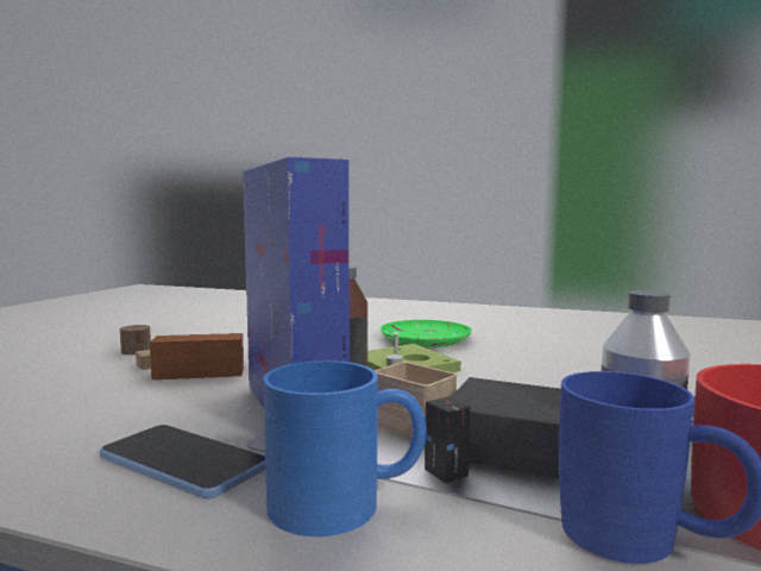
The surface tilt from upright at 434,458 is 0°.
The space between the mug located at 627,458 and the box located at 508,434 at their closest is 3.6 cm.
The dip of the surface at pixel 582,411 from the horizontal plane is 90°.
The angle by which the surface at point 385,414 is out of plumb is 0°.
